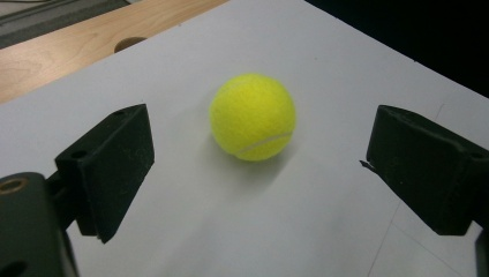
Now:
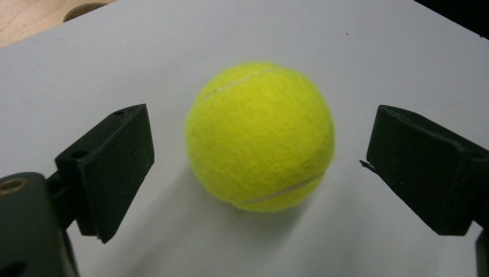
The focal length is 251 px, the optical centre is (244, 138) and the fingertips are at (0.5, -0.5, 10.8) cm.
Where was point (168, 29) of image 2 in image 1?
[190, 55]
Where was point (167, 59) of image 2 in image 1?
[190, 75]
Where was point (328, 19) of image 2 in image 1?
[303, 48]
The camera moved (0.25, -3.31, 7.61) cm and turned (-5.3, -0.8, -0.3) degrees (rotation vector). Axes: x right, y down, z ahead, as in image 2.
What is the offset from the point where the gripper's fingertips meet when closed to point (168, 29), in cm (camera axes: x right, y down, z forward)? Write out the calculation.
Same point in image 1: (190, 55)
Lens distortion: small
With the camera's turn undone = (190, 55) rotated by (5.3, 0.8, 0.3) degrees = (192, 28)
Disparity in x = 192 − 168 = 24 px
Pixels from centre = 192 − 244 = -52 px
Depth = (focal length × move right − pixels from centre × move ahead) / disparity = (251 × 0.25 − (-52) × 7.61) / 24 = (62.75 − (-395.72)) / 24 = 458.47 / 24 = 19.1 cm
Right of the camera = (x − centre x) × depth / focal length = (168 − 244) × 19.1 / 251 = -5.8 cm
Down from the camera = (y − centre y) × depth / focal length = (29 − 138) × 19.1 / 251 = -8.3 cm
From the fingertips = (right, down, depth) − fingertips = (-5.8, -8.3, 19.1) − (0.5, -0.5, 10.8) = (-6.3, -7.8, 8.3) cm
Between the fingers? no
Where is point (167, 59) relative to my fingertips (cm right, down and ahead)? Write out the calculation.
Same point in image 1: (190, 75)
Lens distortion: small
With the camera's turn undone = (190, 75) rotated by (5.3, 0.8, 0.3) degrees = (193, 50)
Disparity in x = 193 − 167 = 26 px
Pixels from centre = 193 − 244 = -51 px
Depth = (focal length × move right − pixels from centre × move ahead) / disparity = (251 × 0.25 − (-51) × 7.61) / 26 = (62.75 − (-388.11)) / 26 = 450.86 / 26 = 17.3 cm
Right of the camera = (x − centre x) × depth / focal length = (167 − 244) × 17.3 / 251 = -5.3 cm
Down from the camera = (y − centre y) × depth / focal length = (59 − 138) × 17.3 / 251 = -5.4 cm
From the fingertips = (right, down, depth) − fingertips = (-5.3, -5.4, 17.3) − (0.5, -0.5, 10.8) = (-5.8, -4.9, 6.5) cm
Between the fingers? no
